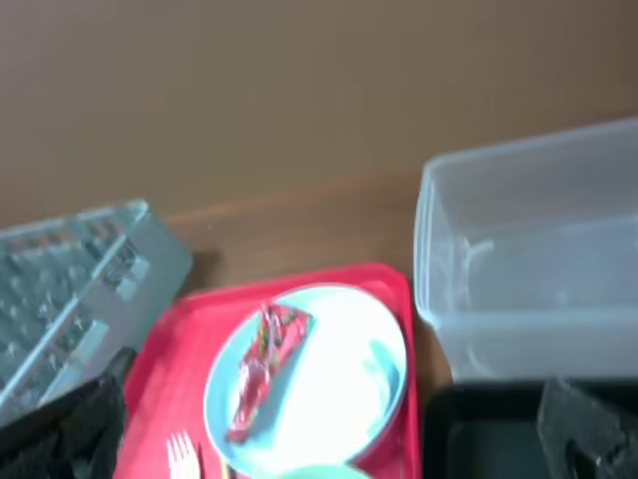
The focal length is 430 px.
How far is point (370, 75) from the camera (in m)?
0.527
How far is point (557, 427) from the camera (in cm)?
8.7
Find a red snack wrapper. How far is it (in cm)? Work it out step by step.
Location: (285, 321)
Opposite edges: (237, 442), (289, 308)
Size in pixels = sqrt((289 - 237)^2 + (442 - 308)^2) = 144 px
Real size: about 13.1 cm
Distance = focal length * real size / size in pixels = 430 * 13.1 / 144 = 39.1 cm
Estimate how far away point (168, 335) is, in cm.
49.2
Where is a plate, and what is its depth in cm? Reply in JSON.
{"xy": [328, 410], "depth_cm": 35.1}
